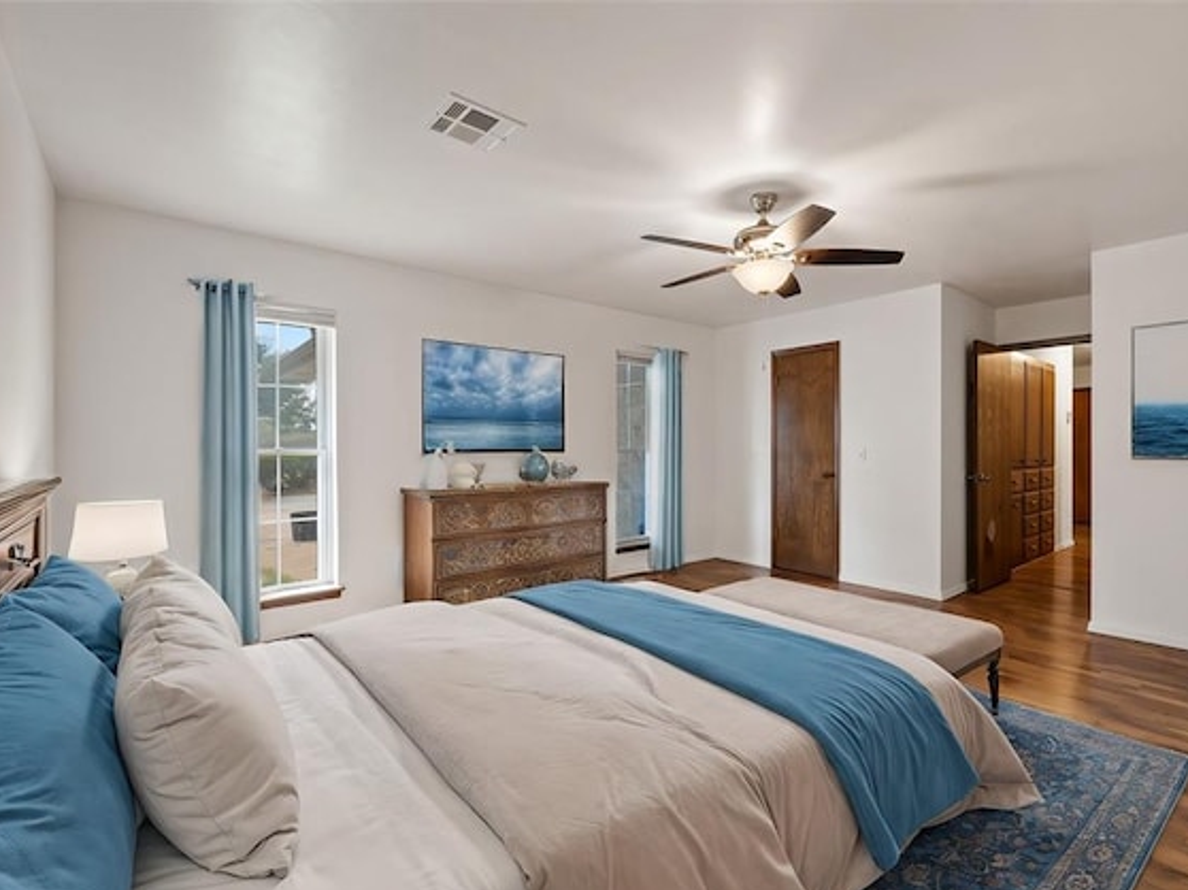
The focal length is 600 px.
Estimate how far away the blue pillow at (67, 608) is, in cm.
151.3
